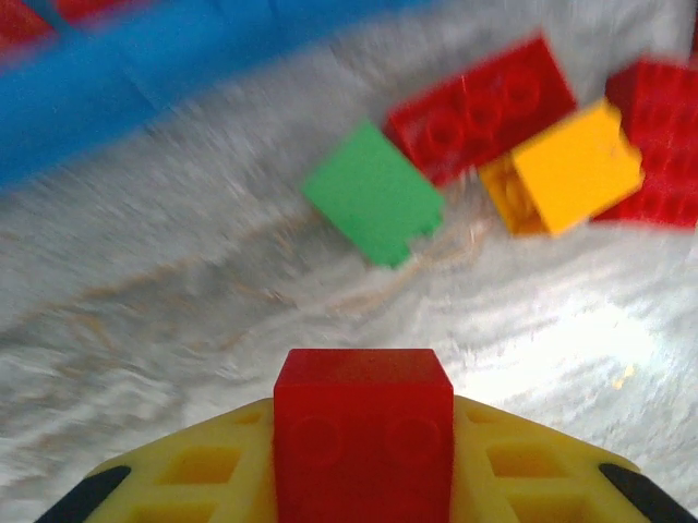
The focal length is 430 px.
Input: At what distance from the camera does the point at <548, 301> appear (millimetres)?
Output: 178 millimetres
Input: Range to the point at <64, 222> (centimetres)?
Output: 16.2 centimetres
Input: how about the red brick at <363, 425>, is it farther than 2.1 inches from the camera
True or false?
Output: true
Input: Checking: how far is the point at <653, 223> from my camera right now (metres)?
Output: 0.161 metres
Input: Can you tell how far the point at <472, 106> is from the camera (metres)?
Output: 0.152 metres
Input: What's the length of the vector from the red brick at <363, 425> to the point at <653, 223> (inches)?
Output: 5.8 inches
